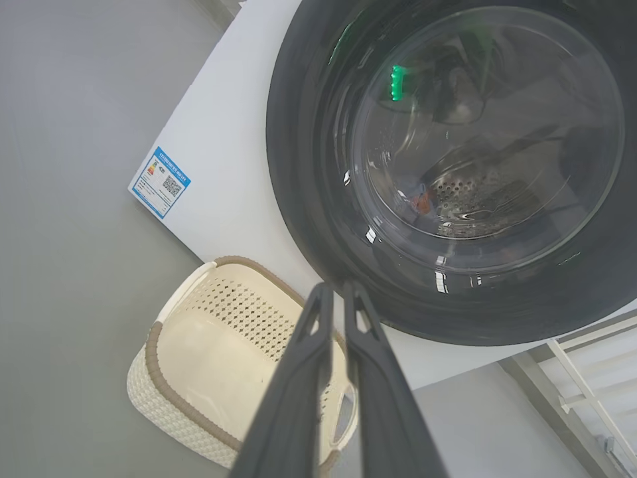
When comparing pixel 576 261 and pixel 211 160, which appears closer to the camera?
pixel 576 261

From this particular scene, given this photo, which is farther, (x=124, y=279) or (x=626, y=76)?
(x=124, y=279)

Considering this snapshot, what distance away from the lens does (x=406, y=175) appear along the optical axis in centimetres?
42.7

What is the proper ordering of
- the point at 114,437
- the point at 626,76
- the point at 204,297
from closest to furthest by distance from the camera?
the point at 626,76 → the point at 114,437 → the point at 204,297

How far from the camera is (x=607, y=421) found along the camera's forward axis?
131.3 cm

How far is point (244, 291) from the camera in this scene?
52.3cm

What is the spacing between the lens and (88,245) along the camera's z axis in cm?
49.2

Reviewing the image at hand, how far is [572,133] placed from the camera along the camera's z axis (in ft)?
1.074

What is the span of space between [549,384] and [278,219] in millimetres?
1627

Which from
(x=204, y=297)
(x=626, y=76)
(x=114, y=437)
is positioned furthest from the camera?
(x=204, y=297)

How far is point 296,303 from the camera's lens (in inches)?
20.42

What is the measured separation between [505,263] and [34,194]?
2.163 feet

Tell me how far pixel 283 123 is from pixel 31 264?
36.5 cm

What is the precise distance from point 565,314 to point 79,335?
1.982 ft

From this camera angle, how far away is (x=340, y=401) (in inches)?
18.95

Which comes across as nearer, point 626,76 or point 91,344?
point 626,76

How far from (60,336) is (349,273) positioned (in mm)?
363

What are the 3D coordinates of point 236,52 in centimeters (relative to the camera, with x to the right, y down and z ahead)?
(-10.0, -23.0, 41.9)

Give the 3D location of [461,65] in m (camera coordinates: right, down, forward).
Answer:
(0.159, -0.193, 0.352)

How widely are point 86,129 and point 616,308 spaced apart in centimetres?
85.2

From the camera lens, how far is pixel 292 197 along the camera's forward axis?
0.434 metres

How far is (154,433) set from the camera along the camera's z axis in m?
0.408

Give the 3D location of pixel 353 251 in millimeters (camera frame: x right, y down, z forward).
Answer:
(50, 17, 440)
